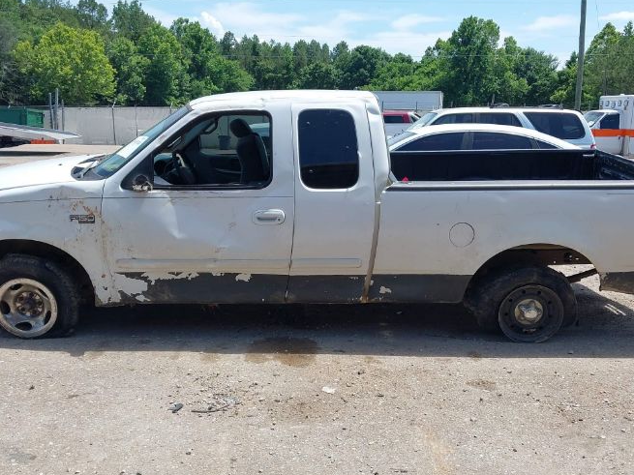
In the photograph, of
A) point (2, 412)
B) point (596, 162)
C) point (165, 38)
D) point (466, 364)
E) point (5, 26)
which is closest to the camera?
point (2, 412)

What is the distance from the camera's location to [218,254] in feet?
18.2

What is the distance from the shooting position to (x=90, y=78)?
185 ft

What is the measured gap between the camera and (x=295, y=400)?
481 centimetres

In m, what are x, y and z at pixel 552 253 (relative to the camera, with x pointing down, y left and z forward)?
(0.13, -1.92, 5.99)

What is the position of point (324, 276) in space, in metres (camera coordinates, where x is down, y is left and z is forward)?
(0.30, -0.06, 5.70)

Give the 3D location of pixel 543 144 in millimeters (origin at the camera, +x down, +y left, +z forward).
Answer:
(-1507, -3674, 11892)

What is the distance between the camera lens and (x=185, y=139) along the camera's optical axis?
584 cm

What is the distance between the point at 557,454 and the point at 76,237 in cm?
366

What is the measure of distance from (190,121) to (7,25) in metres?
68.8

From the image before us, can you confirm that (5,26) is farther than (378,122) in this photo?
Yes

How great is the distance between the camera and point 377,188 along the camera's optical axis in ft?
18.2

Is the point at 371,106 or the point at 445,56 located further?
the point at 445,56

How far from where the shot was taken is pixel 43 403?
468 centimetres

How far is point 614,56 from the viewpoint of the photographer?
4908 cm

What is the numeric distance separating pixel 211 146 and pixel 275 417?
248 centimetres

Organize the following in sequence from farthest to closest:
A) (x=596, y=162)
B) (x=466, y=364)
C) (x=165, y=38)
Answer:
(x=165, y=38), (x=596, y=162), (x=466, y=364)

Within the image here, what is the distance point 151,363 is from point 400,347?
192 cm

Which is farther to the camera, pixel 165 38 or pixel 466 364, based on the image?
pixel 165 38

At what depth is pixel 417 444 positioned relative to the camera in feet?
14.0

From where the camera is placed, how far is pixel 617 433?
446cm

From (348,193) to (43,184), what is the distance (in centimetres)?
231

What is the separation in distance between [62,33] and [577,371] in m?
57.2
